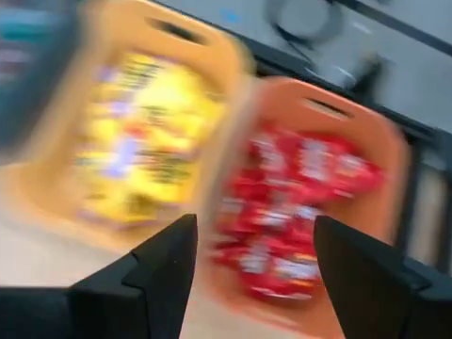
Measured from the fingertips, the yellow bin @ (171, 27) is 24.4cm away.
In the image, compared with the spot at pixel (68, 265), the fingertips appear higher.
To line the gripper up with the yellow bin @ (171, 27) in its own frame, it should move 6.5cm left and 8.1cm up.
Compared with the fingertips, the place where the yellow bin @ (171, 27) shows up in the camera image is higher.
